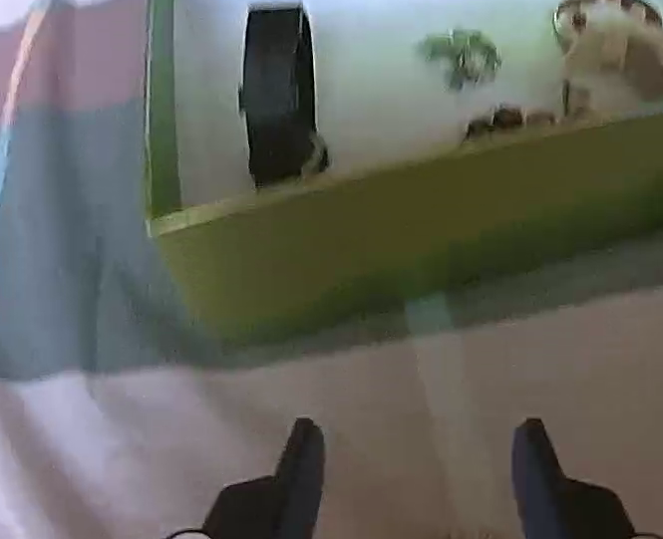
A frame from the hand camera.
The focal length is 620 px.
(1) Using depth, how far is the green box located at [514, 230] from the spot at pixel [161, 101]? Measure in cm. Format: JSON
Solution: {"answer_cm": 12.9}
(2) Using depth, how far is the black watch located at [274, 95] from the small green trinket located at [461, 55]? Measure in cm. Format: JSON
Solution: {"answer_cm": 11.0}
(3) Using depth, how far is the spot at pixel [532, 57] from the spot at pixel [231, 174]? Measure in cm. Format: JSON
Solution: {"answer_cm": 15.8}
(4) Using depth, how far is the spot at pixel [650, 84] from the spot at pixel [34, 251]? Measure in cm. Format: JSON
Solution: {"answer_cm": 28.7}
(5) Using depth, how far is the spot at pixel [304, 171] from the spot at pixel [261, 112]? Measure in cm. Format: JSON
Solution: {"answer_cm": 3.8}
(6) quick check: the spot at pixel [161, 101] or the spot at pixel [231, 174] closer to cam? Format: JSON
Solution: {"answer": "spot at pixel [161, 101]"}
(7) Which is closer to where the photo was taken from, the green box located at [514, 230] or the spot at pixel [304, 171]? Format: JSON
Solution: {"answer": "green box located at [514, 230]"}
